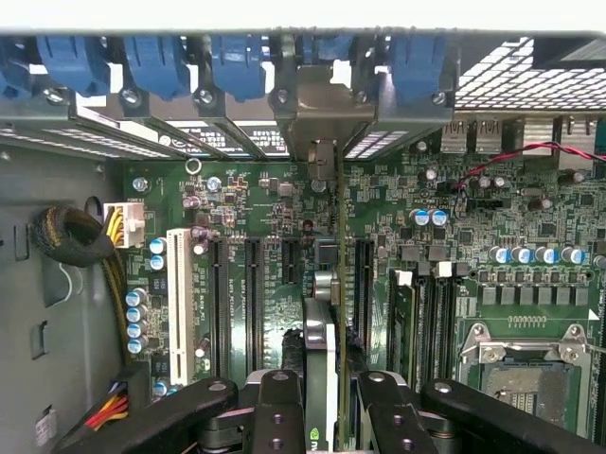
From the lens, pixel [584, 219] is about 20.7 cm away.
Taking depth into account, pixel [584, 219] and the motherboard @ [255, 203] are 18.5 cm apart.
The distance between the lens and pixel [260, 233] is 21.0 cm.
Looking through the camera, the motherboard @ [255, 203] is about 20.9 cm away.
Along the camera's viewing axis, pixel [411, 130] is 11.1 cm out.
